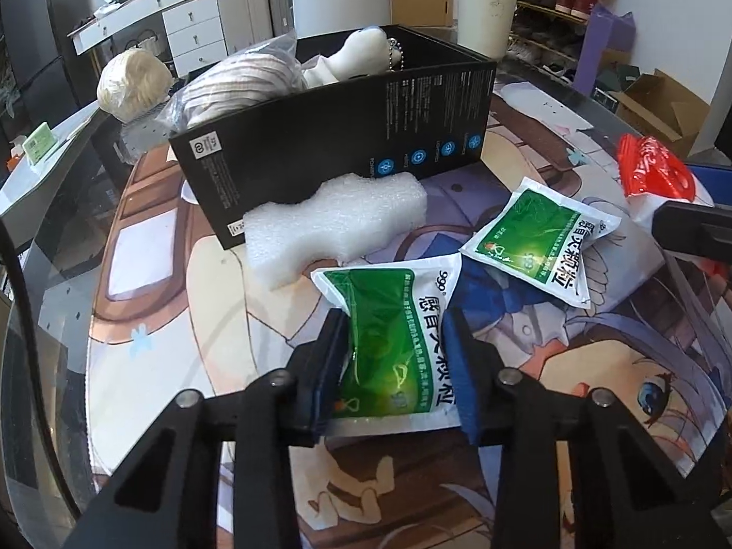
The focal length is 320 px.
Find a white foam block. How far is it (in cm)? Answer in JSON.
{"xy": [336, 228], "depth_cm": 14.4}
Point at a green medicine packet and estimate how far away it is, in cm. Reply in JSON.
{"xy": [393, 341], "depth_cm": 11.2}
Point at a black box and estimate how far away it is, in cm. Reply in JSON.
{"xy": [347, 140], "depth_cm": 15.2}
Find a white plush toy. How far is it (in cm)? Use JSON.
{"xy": [357, 52], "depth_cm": 19.2}
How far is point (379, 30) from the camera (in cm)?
18.4
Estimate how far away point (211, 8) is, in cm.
121.9
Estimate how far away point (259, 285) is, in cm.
14.5
